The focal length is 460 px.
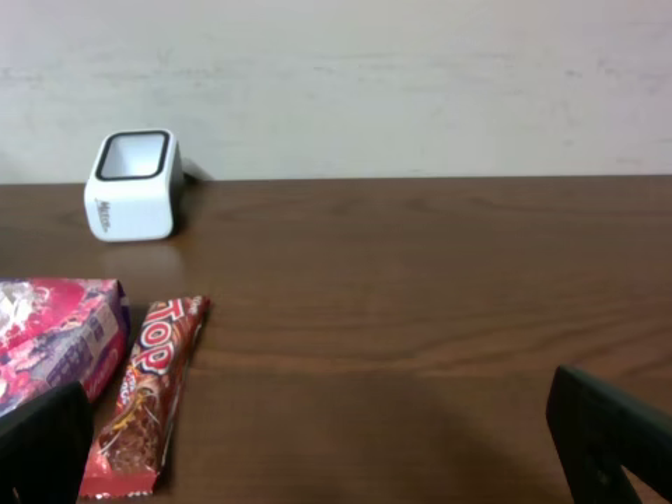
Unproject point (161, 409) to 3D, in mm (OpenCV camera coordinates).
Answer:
(-106, 96, 269)

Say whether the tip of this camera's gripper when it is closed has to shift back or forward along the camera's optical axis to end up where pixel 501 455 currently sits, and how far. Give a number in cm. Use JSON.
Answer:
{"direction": "forward", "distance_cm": 17.3}

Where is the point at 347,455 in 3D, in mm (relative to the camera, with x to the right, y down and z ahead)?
(7, 119, 267)

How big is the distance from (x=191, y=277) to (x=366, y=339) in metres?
0.18

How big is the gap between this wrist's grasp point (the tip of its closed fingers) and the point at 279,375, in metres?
0.23

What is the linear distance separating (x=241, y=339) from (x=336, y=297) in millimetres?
91

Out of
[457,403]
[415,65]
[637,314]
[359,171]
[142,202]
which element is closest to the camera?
[457,403]

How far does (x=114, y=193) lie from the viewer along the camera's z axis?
445 millimetres

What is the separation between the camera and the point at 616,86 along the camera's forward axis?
0.56 m

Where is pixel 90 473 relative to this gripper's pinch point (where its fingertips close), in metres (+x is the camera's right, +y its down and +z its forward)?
(-0.126, 0.085, 0.140)

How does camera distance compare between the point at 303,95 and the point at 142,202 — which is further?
the point at 303,95

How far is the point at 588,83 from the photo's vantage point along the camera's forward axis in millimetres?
554

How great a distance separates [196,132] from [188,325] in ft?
1.09

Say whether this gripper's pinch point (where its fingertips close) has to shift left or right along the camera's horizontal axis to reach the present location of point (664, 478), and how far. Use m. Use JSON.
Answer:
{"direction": "right", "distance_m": 0.053}

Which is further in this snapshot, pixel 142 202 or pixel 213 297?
pixel 142 202

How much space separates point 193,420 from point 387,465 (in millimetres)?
123

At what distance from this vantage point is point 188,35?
0.52m

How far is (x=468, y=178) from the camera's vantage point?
616 mm

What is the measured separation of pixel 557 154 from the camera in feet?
1.97

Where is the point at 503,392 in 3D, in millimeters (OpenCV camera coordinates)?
(110, 93, 307)

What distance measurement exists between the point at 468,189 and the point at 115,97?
0.46 meters

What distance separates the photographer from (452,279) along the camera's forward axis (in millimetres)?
419

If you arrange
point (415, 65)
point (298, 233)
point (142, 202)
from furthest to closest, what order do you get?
point (415, 65) → point (298, 233) → point (142, 202)

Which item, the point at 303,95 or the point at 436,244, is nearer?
the point at 436,244

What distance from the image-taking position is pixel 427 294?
398mm

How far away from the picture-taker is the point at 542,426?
0.934ft

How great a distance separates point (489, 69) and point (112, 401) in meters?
0.52
